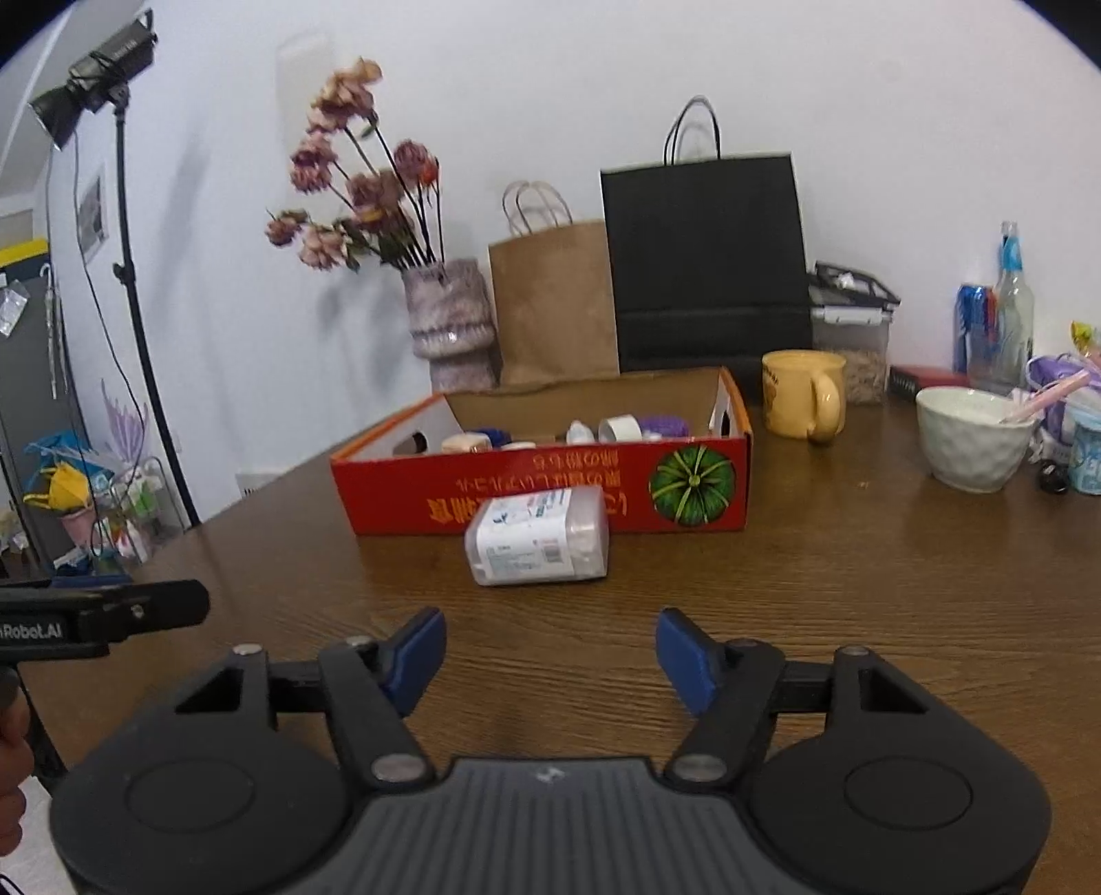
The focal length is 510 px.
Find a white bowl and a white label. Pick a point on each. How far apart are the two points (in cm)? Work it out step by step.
White bowl: at (974, 448), depth ≈ 29.6 cm
White label: at (541, 535), depth ≈ 29.7 cm
Gap across the image ≈ 33.9 cm
Depth gap = 29.7 - 29.6 = 0.1 cm
Distance = √(gap across the image² + depth gap²) = √(33.9² + 0.1²) = 33.9 cm
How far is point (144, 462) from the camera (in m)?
1.531
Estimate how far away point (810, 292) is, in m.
0.535
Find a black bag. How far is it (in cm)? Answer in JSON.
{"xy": [709, 262], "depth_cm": 55.8}
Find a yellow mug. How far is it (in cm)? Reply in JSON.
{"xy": [806, 403], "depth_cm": 46.2}
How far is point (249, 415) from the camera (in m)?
1.175
